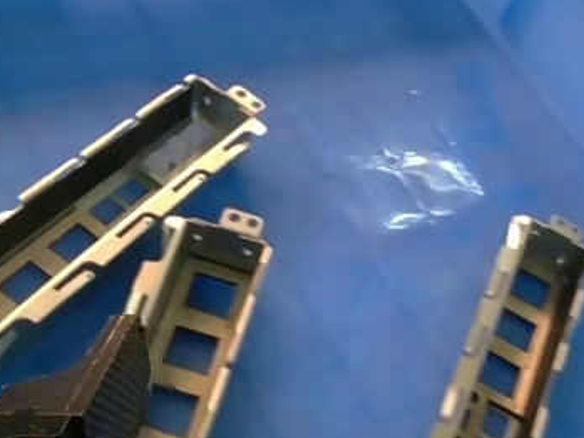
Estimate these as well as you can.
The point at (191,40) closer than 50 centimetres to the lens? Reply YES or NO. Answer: YES
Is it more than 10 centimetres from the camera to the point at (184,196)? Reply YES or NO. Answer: YES
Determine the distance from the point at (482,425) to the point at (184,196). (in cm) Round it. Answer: 12 centimetres
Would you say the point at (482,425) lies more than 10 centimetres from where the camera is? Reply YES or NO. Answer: YES
